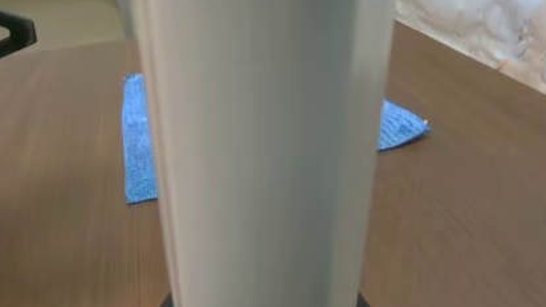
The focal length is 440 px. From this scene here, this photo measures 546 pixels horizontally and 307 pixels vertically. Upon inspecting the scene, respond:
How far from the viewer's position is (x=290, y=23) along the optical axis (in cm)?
4.5

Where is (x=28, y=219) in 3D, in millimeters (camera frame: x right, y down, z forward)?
(-216, 58, 376)

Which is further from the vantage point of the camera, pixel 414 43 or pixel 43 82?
pixel 414 43

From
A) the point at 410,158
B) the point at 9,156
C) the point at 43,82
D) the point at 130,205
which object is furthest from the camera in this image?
the point at 43,82

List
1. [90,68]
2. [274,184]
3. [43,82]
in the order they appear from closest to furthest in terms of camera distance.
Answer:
[274,184]
[43,82]
[90,68]

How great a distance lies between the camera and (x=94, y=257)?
1.093 ft

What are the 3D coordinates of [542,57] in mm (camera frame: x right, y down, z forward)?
(323, -115, 523)

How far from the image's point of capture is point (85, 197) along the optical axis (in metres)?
0.40

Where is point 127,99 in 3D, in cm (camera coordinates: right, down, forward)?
(-19.1, -7.1, 56.3)

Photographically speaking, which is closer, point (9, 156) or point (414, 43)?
point (9, 156)

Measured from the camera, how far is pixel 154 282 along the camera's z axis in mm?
310

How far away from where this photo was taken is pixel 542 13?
51.2cm

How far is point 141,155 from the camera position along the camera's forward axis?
1.460 ft

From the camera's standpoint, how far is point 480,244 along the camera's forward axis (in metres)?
0.33

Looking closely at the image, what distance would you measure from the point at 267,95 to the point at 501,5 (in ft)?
2.05

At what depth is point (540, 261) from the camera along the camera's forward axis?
0.31m

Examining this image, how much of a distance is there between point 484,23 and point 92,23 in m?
1.17

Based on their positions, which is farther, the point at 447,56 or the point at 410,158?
the point at 447,56

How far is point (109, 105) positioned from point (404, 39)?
47.4cm

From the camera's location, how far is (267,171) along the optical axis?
0.168 ft

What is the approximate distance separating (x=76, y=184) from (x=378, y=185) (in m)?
0.29

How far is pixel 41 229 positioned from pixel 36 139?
0.17 meters

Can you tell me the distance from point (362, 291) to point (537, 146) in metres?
0.26
